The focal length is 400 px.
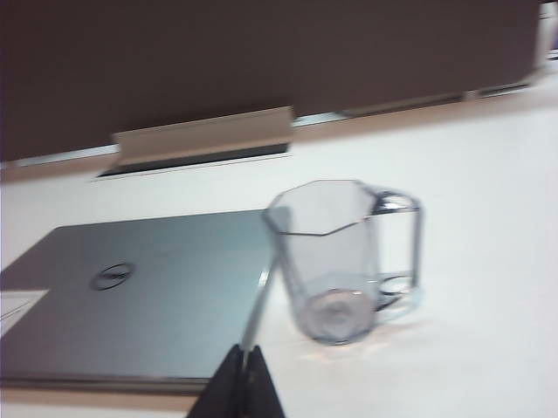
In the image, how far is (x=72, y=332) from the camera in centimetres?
34.0

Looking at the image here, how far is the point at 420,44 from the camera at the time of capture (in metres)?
0.67

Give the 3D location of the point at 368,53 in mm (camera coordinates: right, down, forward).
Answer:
(155, -270, 688)

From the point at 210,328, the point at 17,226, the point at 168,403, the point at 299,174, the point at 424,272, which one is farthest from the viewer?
the point at 17,226

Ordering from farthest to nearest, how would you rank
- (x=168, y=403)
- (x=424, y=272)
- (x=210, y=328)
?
(x=424, y=272)
(x=210, y=328)
(x=168, y=403)

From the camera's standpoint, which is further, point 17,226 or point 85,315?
point 17,226

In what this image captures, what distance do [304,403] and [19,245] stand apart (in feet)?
1.62

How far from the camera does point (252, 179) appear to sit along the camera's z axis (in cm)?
60.2

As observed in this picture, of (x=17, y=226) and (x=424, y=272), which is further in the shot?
(x=17, y=226)

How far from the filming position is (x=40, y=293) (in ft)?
1.32

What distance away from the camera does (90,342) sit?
324 millimetres

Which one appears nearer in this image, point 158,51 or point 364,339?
point 364,339

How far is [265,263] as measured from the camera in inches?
14.50

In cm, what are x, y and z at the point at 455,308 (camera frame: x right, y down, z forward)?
(13.4, 7.6, 30.2)

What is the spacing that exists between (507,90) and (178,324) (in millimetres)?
713

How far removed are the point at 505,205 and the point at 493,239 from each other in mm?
64

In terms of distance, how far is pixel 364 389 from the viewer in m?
0.26

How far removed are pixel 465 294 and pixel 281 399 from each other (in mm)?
164

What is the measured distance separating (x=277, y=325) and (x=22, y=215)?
1.823 ft

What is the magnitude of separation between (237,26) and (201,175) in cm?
26.9

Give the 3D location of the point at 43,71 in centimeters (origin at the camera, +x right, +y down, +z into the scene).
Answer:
(-46.6, -27.3, 79.3)

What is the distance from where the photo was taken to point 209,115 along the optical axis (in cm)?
79.5

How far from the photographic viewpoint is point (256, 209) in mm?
465
